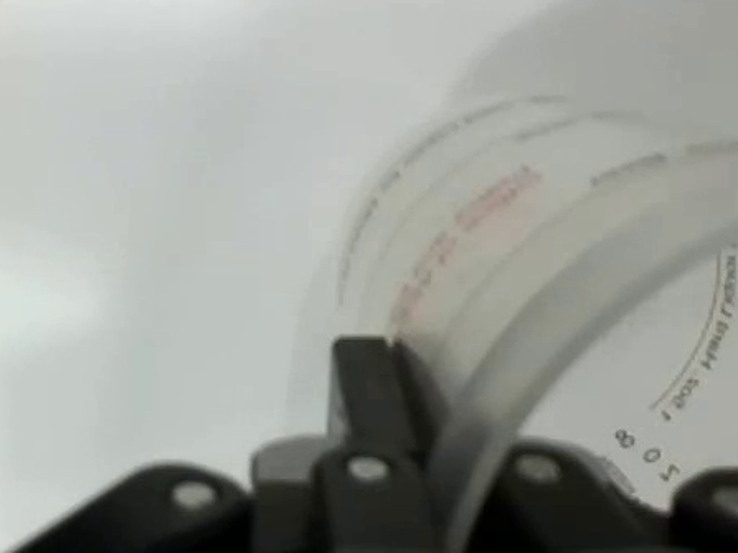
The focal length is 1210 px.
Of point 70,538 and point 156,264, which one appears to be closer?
point 70,538

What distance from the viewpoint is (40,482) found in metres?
0.27

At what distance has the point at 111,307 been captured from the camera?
0.26 metres

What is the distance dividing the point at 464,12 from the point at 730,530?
0.500 feet

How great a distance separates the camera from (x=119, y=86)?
25.1 cm

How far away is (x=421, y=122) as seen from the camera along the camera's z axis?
0.848ft

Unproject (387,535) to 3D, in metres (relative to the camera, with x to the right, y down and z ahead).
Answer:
(0.001, 0.025, 0.116)

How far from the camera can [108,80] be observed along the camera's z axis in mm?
250

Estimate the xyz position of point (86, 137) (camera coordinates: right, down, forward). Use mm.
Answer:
(-60, -30, 252)

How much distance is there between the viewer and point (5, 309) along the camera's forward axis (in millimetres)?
259

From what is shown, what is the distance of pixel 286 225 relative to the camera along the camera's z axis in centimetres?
26.1

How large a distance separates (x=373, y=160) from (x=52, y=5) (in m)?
0.07

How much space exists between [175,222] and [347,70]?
48 mm

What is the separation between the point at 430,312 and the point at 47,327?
121 millimetres

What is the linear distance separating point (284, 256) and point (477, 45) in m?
0.06

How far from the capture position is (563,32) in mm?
257

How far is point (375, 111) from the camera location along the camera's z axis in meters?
0.26

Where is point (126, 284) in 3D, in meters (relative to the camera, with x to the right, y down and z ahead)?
(-0.053, 0.002, 0.261)

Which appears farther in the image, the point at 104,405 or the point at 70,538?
the point at 104,405

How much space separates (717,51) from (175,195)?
4.48 inches
